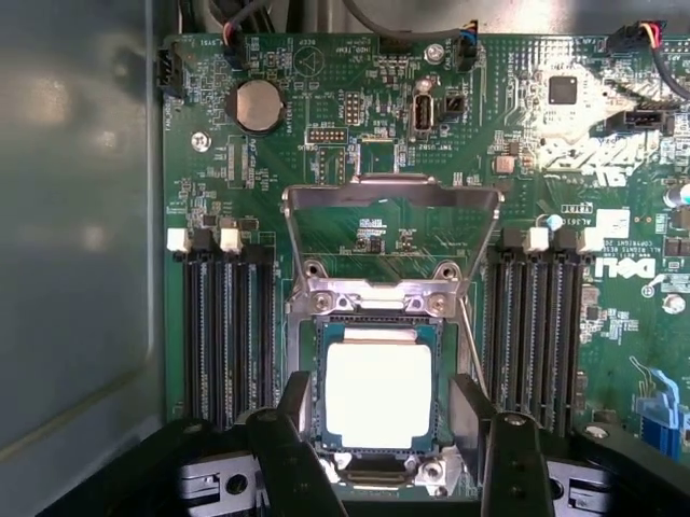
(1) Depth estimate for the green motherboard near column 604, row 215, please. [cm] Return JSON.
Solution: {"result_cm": 17.0}
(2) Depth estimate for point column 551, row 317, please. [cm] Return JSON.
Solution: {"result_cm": 17.0}
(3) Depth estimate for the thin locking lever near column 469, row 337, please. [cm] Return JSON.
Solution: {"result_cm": 17.2}
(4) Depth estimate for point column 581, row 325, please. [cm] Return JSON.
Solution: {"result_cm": 17.3}
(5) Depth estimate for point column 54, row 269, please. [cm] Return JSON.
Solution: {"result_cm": 11.7}
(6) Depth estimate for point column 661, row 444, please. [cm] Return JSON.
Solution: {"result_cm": 16.6}
